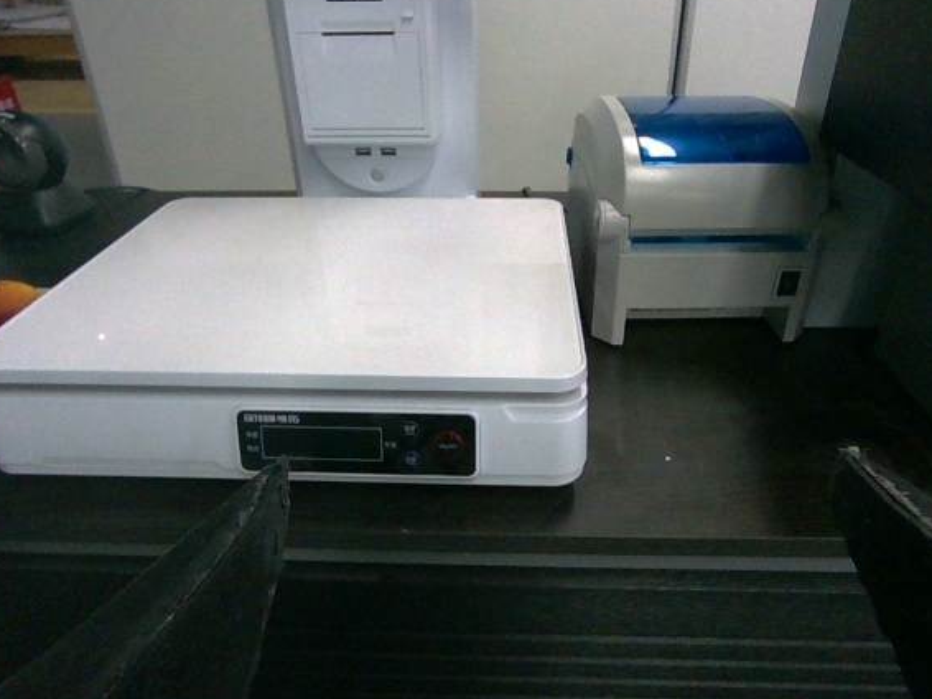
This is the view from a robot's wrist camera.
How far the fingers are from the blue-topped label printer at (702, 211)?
Roughly 17 in
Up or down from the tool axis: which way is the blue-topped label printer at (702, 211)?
Down
